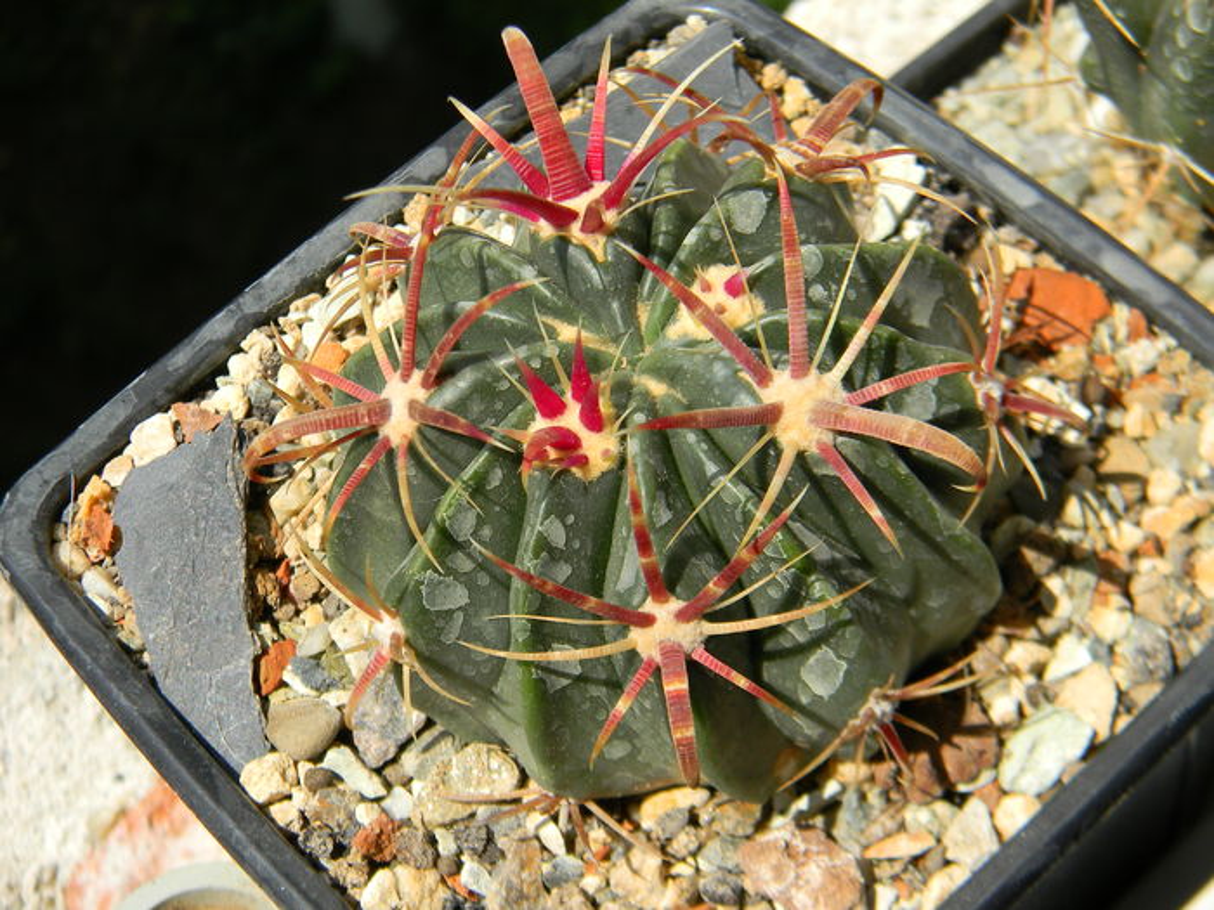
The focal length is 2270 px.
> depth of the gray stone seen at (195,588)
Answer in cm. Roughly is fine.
25
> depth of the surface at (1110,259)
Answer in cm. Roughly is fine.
27
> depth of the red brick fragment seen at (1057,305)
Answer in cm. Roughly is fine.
28
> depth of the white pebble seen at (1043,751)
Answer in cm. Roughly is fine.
25
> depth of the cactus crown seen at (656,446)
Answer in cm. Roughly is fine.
21
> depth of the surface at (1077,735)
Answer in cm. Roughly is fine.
25
